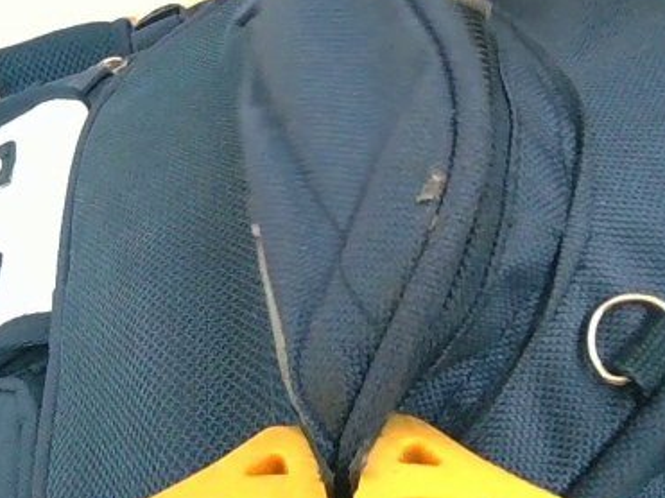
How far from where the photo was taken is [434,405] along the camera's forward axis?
0.106 meters

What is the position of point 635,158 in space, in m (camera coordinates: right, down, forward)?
(0.052, -0.016, 0.120)

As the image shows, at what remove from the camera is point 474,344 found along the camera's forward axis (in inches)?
4.20

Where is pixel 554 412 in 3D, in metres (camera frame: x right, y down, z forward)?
(0.033, 0.025, 0.107)

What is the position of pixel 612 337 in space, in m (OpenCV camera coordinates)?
(0.043, 0.014, 0.109)

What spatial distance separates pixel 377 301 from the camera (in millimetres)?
90

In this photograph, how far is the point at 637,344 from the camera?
10.8cm

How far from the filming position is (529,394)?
107 mm

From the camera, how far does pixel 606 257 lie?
0.112 m

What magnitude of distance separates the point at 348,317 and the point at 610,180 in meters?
0.056

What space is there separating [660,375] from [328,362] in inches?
2.11

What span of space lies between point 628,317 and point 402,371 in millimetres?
44

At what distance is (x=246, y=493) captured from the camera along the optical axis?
7.4cm

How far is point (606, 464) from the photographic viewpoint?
0.106 meters

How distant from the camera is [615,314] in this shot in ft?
0.360

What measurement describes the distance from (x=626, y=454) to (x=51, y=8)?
0.483 m
